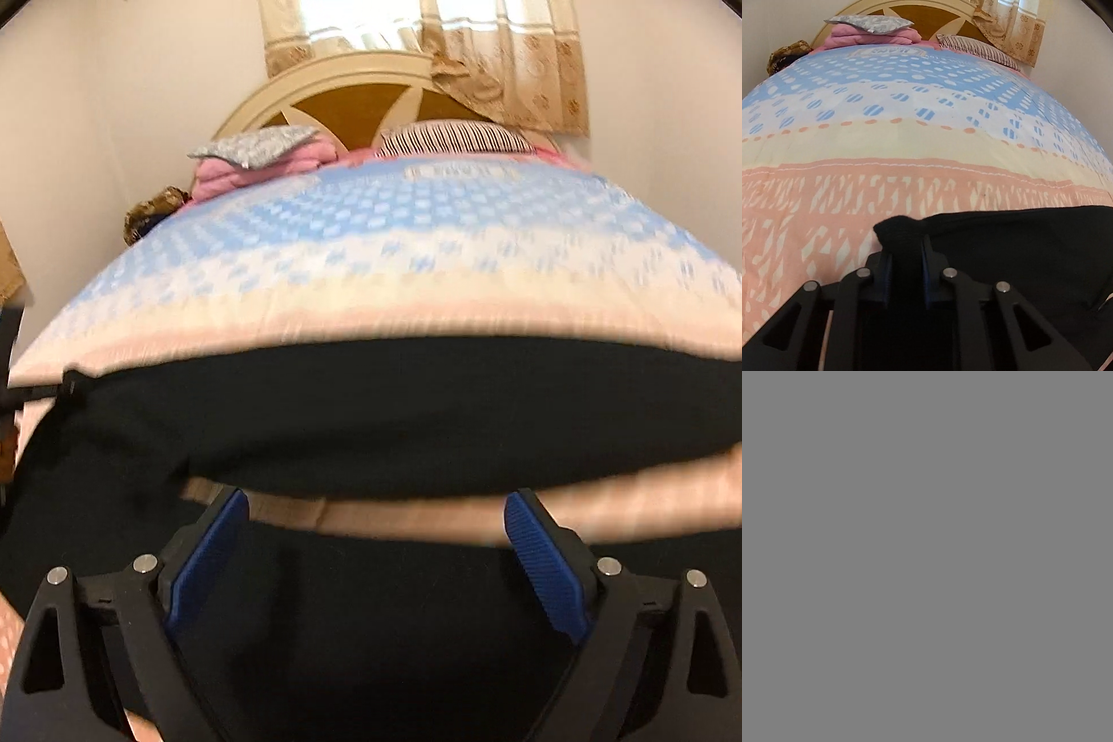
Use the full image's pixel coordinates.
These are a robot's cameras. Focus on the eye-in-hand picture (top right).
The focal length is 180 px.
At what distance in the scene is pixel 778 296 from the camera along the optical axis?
7.3 centimetres

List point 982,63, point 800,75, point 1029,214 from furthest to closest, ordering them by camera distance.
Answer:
point 982,63, point 800,75, point 1029,214

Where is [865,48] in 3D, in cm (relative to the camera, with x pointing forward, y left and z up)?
(60.9, 26.8, 66.4)

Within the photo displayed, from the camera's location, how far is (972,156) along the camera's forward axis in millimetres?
198

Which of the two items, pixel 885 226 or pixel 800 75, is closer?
pixel 885 226

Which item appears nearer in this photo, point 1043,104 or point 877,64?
point 877,64

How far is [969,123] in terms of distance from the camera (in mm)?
243

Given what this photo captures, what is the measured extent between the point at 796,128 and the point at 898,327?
25.6 cm

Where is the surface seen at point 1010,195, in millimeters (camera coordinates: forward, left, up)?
(177, -91, -10)

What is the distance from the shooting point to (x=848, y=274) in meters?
0.067

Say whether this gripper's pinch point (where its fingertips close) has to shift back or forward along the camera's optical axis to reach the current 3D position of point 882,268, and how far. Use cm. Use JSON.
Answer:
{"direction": "back", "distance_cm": 5.0}

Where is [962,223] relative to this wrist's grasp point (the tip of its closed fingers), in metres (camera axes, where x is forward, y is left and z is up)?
(0.000, -0.042, 0.014)

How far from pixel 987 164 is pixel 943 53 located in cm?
81.1

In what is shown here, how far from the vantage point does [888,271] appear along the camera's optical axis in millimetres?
77

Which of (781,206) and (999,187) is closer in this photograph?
(781,206)

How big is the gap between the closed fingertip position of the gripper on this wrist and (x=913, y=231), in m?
0.019

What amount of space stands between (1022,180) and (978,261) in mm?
132

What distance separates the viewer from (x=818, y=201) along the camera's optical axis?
5.13 inches

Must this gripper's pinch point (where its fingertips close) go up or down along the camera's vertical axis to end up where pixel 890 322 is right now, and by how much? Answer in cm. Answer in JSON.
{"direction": "down", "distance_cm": 3.8}

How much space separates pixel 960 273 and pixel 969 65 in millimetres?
753

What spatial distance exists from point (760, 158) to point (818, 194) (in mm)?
121

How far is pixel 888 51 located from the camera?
560mm

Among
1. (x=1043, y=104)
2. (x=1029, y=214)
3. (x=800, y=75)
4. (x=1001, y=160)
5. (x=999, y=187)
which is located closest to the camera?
(x=1029, y=214)

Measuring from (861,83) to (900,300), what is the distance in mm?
353

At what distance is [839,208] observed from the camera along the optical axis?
0.430 feet

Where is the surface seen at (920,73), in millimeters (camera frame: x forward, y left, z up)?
(376, 8, 282)

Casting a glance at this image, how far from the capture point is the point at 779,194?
0.404 feet
